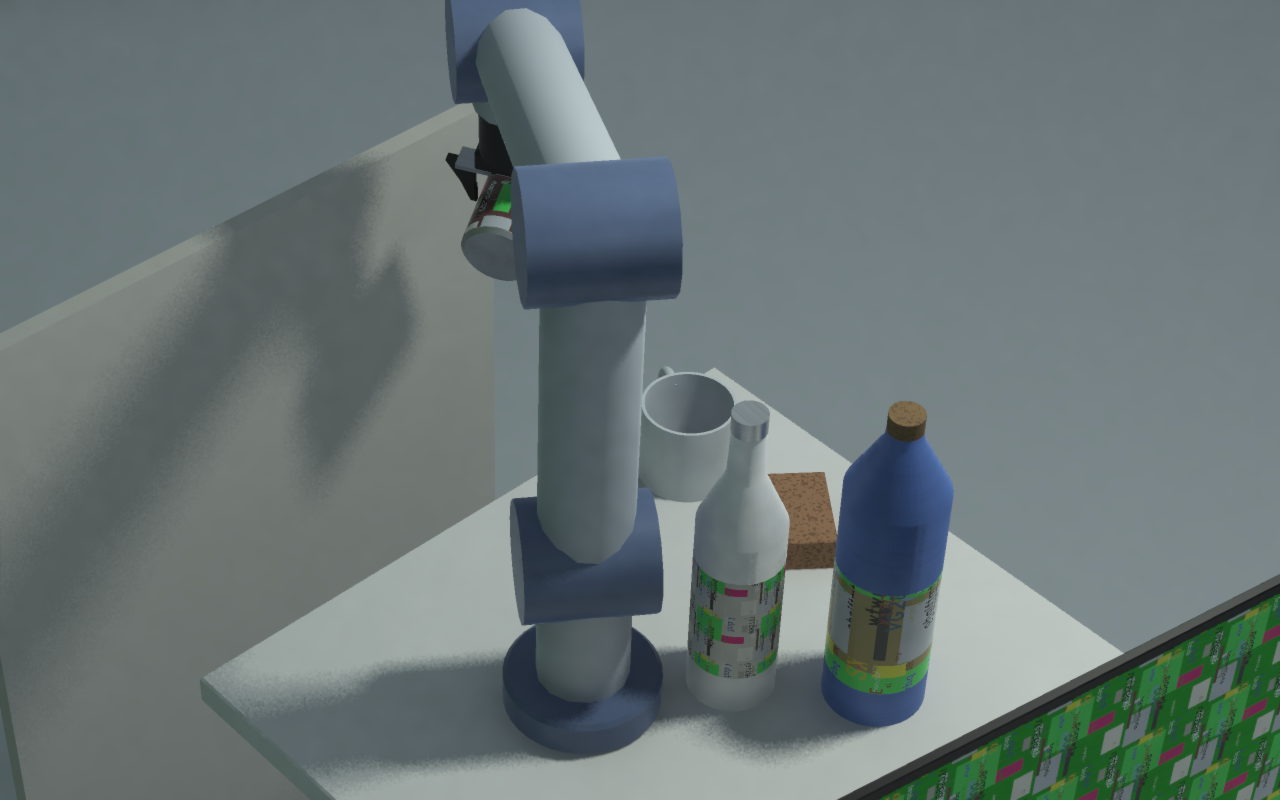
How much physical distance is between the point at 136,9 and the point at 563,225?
2.772m

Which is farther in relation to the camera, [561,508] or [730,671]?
[730,671]

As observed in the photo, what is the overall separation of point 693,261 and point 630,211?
214.8 cm

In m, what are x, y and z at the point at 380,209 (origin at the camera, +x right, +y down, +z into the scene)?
(-0.255, -0.187, 2.691)

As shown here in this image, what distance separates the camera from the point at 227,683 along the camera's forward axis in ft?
7.548

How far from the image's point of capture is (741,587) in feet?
7.207

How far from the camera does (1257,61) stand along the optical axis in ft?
14.777

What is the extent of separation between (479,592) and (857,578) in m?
0.375

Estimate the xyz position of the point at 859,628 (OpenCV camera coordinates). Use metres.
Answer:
(0.178, 0.185, 2.217)

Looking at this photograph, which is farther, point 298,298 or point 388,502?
point 388,502

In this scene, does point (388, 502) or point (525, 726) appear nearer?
point (525, 726)

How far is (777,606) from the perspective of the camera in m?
2.237

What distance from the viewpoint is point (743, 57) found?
14.657 ft

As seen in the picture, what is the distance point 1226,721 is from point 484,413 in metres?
1.259

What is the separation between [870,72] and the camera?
4.446m

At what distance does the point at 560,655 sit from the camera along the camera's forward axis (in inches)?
87.38

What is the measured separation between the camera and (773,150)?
4.277m
